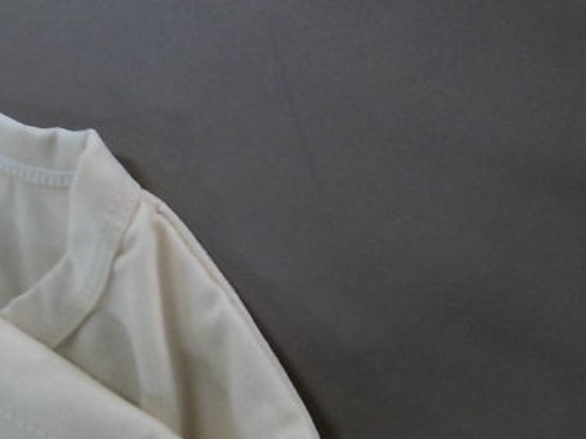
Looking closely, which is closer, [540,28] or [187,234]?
[540,28]

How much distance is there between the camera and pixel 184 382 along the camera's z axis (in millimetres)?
180

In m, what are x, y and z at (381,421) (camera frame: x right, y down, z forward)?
(0.021, 0.048, 0.169)

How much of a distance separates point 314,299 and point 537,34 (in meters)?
0.078

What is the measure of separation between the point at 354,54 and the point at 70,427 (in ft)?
0.378

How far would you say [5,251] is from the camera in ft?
0.672

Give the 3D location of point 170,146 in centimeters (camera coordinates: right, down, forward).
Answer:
(-3.3, -2.0, 19.2)

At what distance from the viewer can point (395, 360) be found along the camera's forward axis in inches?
6.65

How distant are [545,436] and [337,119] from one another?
87 millimetres

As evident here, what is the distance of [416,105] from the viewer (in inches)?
6.82

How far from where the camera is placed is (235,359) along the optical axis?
17.4 cm

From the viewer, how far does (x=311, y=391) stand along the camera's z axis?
0.175 meters

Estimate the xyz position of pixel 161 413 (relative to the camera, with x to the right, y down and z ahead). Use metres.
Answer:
(-0.033, 0.050, 0.178)

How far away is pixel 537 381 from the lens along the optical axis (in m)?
0.159

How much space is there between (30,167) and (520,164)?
13.3cm

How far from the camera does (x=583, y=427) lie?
0.512ft

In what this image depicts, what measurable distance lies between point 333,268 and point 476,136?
0.045m

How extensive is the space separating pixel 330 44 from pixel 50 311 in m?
0.105

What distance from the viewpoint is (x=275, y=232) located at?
0.181m

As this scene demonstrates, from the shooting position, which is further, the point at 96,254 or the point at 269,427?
the point at 96,254
